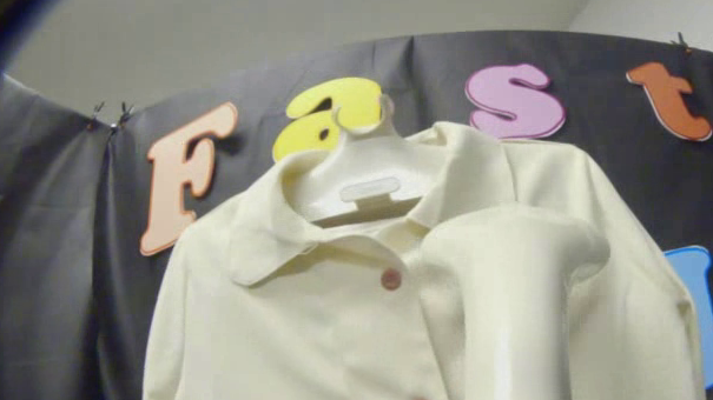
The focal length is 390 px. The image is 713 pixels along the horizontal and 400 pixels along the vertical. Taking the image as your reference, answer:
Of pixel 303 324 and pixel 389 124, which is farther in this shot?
pixel 389 124

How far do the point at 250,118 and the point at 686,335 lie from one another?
87.3 centimetres

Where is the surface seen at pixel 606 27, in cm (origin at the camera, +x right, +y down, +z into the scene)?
(115.9, -117.8, 160.3)

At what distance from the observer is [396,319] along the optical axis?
0.790 feet

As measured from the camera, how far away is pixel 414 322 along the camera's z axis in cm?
23.7

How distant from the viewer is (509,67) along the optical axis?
2.610 ft

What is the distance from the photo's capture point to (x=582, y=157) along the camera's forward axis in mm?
298

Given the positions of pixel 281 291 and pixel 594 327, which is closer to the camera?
pixel 594 327

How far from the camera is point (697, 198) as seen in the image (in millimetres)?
532

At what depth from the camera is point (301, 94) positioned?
0.83 m

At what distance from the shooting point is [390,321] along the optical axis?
24.1cm

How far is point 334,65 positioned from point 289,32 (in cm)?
136.9

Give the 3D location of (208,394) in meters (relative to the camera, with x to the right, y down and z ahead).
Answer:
(-0.130, 0.149, 0.245)

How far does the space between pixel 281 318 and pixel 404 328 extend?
9.0cm

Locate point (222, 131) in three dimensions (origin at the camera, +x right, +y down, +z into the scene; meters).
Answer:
(-0.308, -0.181, 0.804)

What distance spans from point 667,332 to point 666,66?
3.225ft

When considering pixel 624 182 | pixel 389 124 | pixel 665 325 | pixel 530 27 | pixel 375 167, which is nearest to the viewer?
pixel 665 325

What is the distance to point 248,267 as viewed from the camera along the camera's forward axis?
0.29 metres

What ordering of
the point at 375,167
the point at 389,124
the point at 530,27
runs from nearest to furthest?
the point at 375,167 → the point at 389,124 → the point at 530,27

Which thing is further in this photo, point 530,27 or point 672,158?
point 530,27

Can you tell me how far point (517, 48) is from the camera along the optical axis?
2.760ft

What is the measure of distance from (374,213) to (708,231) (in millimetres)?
648

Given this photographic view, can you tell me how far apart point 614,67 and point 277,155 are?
2.647 feet
